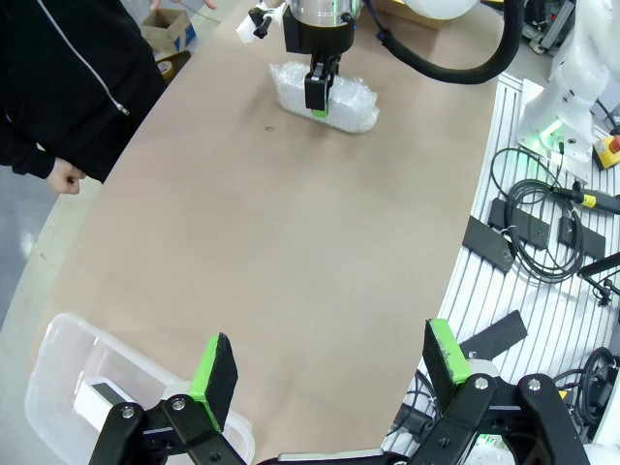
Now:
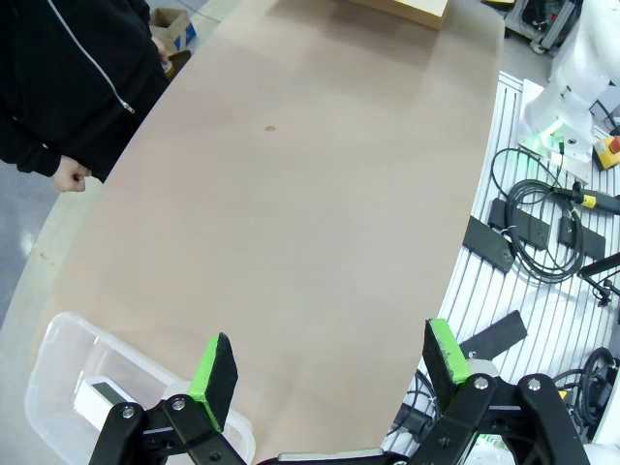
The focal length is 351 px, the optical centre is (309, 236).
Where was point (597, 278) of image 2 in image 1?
[597, 278]
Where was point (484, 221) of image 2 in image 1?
[484, 221]
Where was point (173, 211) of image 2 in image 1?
[173, 212]
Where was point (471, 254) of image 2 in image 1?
[471, 254]
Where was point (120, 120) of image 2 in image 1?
[116, 122]
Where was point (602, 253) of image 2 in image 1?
[602, 253]
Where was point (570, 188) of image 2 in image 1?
[569, 188]
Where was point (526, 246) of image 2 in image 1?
[526, 246]
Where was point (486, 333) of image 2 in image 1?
[486, 333]
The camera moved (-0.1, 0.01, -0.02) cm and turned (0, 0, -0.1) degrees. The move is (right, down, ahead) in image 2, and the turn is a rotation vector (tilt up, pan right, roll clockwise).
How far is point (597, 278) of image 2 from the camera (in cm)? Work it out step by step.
Match in image 1: (597, 278)
Lens distortion: too large to triangulate
Estimated depth: about 61.5 cm
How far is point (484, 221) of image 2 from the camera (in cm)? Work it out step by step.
Match in image 1: (484, 221)
Lens distortion: too large to triangulate
Estimated depth: about 66.3 cm
